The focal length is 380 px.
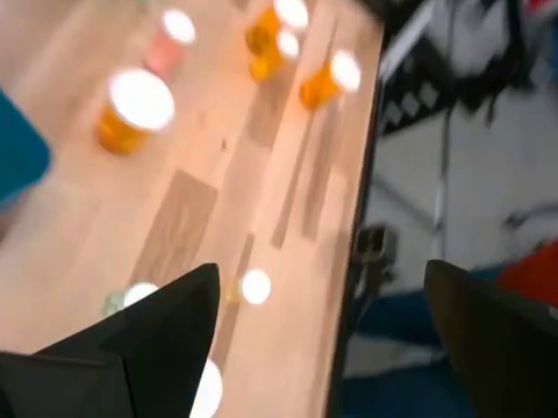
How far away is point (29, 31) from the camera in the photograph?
301 millimetres

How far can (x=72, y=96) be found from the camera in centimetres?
30.8

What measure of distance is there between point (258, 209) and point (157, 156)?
11.5 centimetres

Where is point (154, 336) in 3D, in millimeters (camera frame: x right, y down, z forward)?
(-22, 23, 68)

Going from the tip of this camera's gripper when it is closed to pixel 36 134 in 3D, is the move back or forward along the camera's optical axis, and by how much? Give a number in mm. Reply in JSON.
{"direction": "forward", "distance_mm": 113}

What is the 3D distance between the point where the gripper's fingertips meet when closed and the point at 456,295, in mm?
37

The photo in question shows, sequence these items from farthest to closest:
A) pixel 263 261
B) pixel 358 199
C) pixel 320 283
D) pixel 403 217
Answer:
pixel 403 217 > pixel 358 199 > pixel 320 283 > pixel 263 261

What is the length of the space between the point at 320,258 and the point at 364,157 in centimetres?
18.1

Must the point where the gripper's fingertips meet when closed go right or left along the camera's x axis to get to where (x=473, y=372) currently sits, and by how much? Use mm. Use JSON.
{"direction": "right", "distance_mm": 31}

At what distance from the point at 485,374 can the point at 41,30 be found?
1.225 ft

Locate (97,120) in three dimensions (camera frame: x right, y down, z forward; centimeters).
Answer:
(-15.2, -7.4, 31.6)

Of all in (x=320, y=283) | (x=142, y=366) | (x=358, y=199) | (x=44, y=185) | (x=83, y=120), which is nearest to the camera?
(x=142, y=366)

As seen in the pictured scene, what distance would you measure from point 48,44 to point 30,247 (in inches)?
6.55

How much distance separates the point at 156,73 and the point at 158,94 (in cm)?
9.3

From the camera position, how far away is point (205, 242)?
1.150ft

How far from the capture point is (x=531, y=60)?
683 millimetres

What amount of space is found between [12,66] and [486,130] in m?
3.045

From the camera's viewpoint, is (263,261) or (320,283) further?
(320,283)

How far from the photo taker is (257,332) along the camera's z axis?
1.182 feet

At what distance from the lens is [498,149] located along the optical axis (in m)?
2.794

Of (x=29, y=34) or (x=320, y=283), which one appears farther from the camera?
(x=320, y=283)

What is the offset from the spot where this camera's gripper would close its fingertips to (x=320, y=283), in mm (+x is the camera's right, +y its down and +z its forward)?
(35, 65, 315)

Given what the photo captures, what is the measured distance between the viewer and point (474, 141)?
2571 millimetres

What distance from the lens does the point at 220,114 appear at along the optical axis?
39.6 centimetres

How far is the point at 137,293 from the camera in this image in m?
0.243

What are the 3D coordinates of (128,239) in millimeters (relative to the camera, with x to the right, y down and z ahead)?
(-123, 25, 309)

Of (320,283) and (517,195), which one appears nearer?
(320,283)
